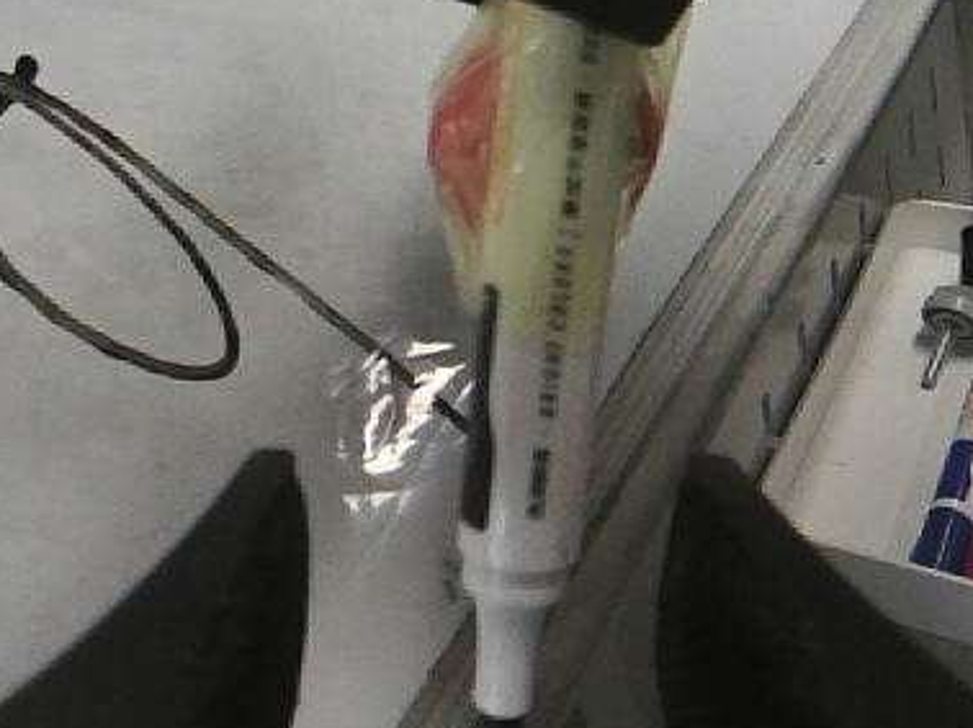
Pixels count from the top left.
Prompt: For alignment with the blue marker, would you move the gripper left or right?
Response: right

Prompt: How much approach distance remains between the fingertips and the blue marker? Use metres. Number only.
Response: 0.264

